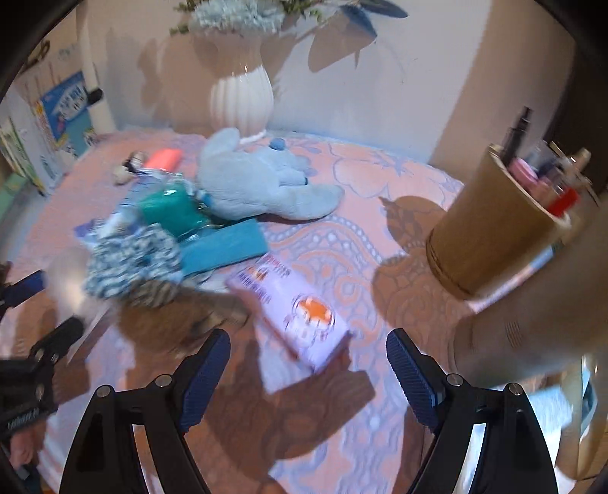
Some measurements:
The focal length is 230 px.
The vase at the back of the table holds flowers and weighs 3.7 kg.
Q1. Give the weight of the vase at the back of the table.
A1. 3.7 kg

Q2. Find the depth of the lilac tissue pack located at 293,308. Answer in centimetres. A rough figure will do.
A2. About 14 centimetres from the camera.

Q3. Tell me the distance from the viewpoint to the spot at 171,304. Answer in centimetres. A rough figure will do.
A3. I'd say 12 centimetres.

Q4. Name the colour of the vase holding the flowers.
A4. White

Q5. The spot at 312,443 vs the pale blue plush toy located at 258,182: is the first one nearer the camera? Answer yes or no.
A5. Yes

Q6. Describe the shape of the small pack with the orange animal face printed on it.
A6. Rectangular

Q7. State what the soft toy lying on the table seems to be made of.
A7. Plush fabric

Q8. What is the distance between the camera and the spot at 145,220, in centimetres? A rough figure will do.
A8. It's 13 centimetres away.

